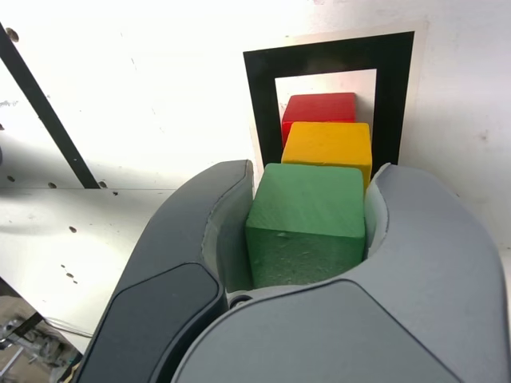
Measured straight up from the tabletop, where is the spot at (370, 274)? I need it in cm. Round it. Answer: ~16 cm
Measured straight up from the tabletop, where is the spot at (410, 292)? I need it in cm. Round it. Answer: ~16 cm
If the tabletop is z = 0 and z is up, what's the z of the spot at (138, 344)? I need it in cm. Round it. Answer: ~18 cm
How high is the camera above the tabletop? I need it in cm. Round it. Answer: ~20 cm
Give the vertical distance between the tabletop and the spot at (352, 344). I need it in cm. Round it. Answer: ~17 cm
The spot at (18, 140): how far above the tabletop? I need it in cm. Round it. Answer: ~0 cm
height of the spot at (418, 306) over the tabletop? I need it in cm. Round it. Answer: ~16 cm
